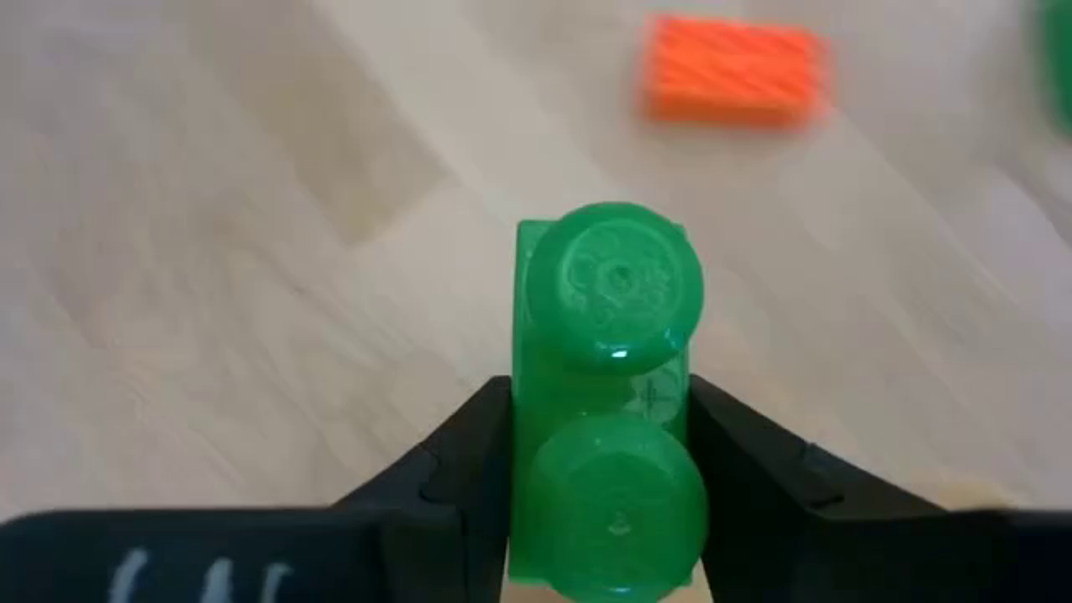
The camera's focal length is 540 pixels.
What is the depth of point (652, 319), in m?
0.08
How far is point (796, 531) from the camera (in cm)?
6.0
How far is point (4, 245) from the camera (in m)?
0.19
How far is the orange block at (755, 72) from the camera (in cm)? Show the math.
Physical size ≈ 6.2 cm
Opposite edges: (646, 66), (823, 77)
Size in pixels = sqrt((823 - 646)^2 + (77 - 66)^2) = 177 px
Distance from the camera = focal length * physical size / size in pixels = 540 * 6.2 / 177 = 18.9 cm
